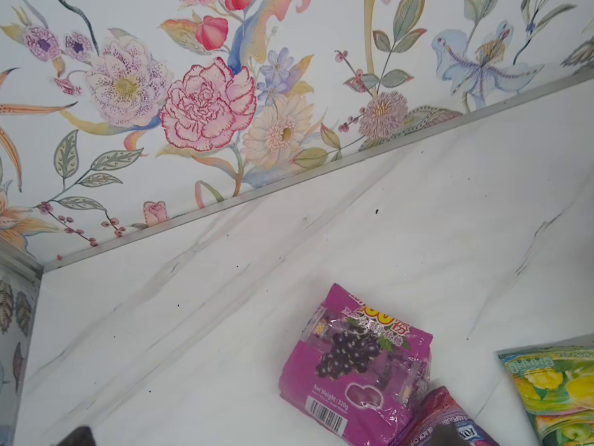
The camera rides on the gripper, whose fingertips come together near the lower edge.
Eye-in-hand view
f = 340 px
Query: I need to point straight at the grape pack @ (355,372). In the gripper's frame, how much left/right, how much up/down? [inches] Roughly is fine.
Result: right by 4; down by 7
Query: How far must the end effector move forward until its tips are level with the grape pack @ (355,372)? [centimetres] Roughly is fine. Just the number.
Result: 21
